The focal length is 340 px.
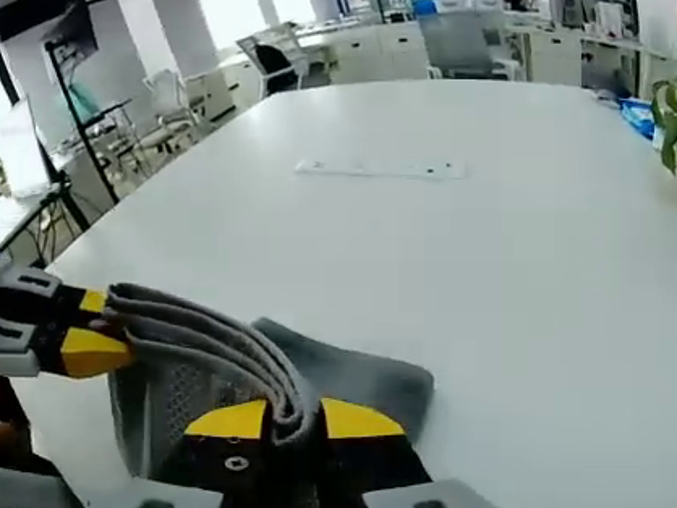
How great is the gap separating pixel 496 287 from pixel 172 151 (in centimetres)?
335.7

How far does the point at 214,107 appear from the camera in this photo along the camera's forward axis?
3.790m

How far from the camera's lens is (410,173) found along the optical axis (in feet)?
1.701

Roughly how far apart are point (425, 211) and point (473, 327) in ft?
0.624

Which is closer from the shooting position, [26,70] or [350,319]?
[350,319]

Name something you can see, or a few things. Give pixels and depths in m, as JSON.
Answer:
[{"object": "towel", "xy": [221, 358], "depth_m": 0.149}, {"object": "table", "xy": [528, 228], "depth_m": 0.372}]

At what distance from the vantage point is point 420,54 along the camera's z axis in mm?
2329

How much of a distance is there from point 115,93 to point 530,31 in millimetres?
4838

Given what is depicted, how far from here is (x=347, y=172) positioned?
1.846 ft

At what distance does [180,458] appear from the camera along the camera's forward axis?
6.5 cm

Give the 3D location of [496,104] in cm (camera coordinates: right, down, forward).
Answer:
(38.8, -34.8, 69.8)

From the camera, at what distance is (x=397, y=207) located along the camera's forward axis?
45.6 centimetres

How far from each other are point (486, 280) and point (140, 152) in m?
3.166

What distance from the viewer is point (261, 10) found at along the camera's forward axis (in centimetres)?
495.6

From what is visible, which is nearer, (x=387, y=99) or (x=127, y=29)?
(x=387, y=99)

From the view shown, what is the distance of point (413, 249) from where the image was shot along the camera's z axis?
386 mm

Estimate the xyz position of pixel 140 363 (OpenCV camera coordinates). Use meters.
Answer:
(-0.119, 0.068, 0.176)

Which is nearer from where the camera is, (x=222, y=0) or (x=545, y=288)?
(x=545, y=288)
